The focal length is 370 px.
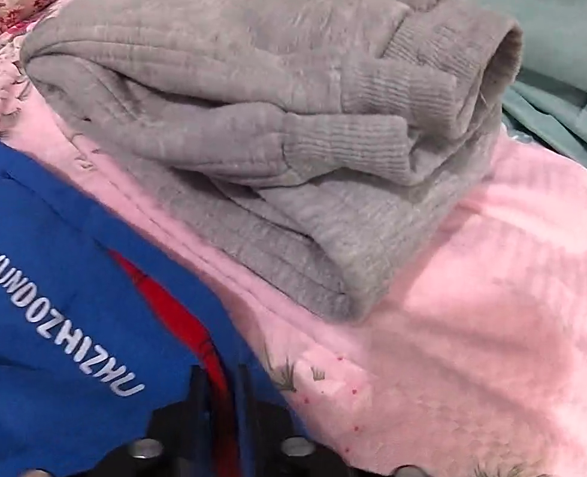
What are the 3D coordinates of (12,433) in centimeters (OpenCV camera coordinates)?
(-11.1, 7.8, 10.1)

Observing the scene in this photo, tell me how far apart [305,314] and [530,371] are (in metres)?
0.108

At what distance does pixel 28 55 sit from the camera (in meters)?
0.146

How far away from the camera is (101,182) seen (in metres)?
0.182

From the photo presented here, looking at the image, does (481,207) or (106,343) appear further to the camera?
(481,207)

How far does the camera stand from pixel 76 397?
0.381ft

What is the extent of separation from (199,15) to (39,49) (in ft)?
0.281

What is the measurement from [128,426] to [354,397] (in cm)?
8.8

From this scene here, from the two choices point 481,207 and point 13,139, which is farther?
point 13,139

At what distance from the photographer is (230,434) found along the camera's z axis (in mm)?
109

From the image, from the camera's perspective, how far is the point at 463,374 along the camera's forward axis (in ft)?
0.441

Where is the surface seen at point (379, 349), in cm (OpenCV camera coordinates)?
(3.5, 4.2, 13.9)

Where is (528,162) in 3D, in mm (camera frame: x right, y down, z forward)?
(147, -50, 191)

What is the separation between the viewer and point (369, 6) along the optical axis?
12.6cm

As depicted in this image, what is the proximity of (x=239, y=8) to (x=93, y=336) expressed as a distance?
0.160m

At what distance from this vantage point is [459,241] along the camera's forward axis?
158 millimetres

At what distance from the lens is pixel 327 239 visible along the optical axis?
0.111 m

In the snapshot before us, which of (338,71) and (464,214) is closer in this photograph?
(338,71)

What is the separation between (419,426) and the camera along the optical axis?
12.9 cm

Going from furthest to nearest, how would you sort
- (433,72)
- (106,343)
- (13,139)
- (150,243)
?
(13,139), (150,243), (106,343), (433,72)

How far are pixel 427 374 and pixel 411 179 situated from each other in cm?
7.8

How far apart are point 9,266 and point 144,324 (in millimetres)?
78

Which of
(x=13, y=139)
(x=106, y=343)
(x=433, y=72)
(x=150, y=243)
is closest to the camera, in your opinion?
(x=433, y=72)
